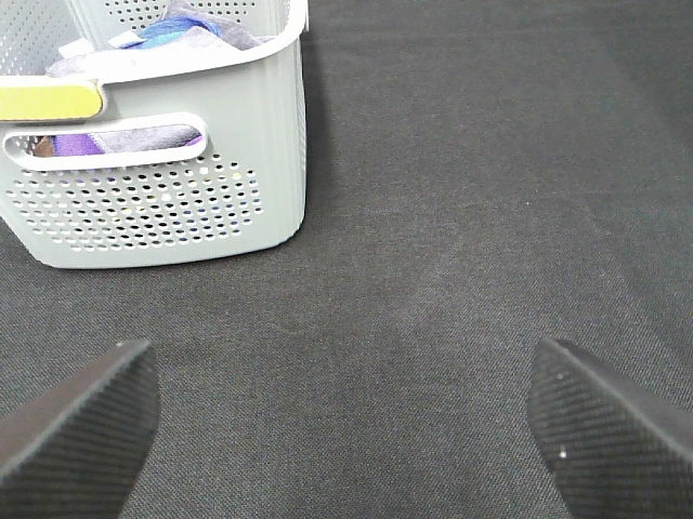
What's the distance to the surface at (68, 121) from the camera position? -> The surface at (68, 121) sits about 30.3 cm away.
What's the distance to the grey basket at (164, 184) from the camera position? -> The grey basket at (164, 184) sits about 35.5 cm away.
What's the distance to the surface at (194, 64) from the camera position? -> The surface at (194, 64) sits about 28.5 cm away.
